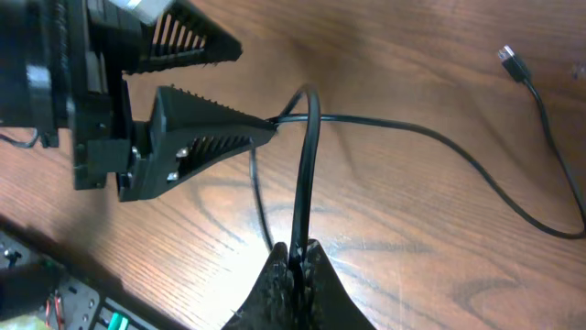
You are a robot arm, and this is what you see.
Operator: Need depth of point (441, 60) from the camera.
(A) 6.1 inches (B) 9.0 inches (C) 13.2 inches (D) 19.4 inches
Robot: (C) 13.2 inches
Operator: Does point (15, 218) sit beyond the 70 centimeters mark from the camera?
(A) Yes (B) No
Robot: (B) No
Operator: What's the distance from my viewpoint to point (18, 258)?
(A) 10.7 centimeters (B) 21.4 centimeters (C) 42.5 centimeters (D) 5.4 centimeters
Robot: (C) 42.5 centimeters
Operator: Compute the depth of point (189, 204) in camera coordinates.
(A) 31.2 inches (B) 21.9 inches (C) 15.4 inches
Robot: (C) 15.4 inches
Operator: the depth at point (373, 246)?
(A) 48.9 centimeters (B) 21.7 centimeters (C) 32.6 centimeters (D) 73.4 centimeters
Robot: (C) 32.6 centimeters
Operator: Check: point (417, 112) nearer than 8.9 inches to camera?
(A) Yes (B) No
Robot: (B) No
